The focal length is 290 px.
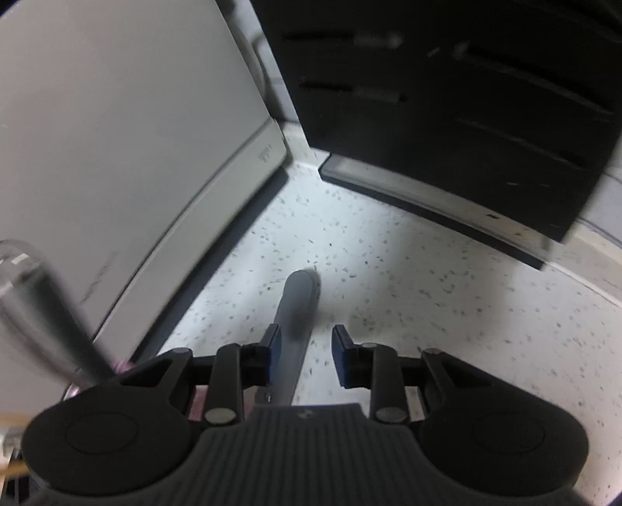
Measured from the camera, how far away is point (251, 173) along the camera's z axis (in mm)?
235

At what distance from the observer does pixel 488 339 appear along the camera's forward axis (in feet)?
0.516

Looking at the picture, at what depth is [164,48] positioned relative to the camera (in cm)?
12.4

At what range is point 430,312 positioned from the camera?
0.586ft

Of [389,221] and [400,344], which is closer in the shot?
[400,344]

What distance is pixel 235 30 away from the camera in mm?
157

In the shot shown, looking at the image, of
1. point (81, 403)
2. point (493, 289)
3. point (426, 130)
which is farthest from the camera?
point (493, 289)

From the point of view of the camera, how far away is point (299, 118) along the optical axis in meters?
0.153

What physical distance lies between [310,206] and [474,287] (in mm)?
149

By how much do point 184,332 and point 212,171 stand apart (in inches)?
5.26

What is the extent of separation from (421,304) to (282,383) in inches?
4.19

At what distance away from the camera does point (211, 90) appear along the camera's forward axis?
0.550ft

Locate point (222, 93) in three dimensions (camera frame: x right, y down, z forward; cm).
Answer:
(-6.0, -12.0, 17.6)

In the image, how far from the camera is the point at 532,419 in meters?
0.044

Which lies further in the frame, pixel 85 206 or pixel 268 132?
pixel 268 132

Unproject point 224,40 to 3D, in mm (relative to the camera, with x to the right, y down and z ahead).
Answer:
(-57, -154, 152)

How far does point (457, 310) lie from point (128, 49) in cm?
26.1

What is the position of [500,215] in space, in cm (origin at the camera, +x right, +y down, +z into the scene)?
(10.8, -2.6, 13.4)

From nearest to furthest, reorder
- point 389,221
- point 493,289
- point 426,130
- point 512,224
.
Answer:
1. point 426,130
2. point 512,224
3. point 493,289
4. point 389,221

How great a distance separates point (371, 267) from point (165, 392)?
0.169m

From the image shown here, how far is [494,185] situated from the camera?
109 millimetres

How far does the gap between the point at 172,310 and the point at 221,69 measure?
19.6 centimetres

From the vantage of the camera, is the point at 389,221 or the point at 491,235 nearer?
the point at 491,235
